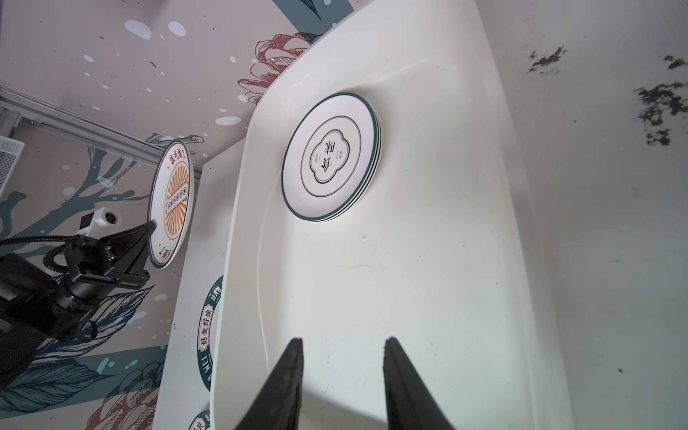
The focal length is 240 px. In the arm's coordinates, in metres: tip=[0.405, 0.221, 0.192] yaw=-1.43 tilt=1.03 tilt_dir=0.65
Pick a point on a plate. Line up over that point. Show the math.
Plate: pixel (170, 203)
Spot straight below the gripper: (460, 328)
Gap right in the picture ≈ -0.354 m
Gap up in the picture ≈ 0.163 m
Picture right, in the arm's axes = (cos(yaw), sin(yaw)) = (cos(-1.43), sin(-1.43)) = (0.140, -0.990)
Picture up, in the arm's axes = (-sin(yaw), cos(yaw)) = (0.990, 0.140)
Move = gap right * picture right + gap up * picture up = -0.354 * (0.140, -0.990) + 0.163 * (0.990, 0.140) = (0.112, 0.373) m
New position = tip + move = (0.405, 0.221) + (0.112, 0.373) = (0.517, 0.594) m
Distance to move = sqrt(0.112^2 + 0.373^2) = 0.389 m
Lined up before moving (within 0.02 m)? 0.389 >= 0.02, so no
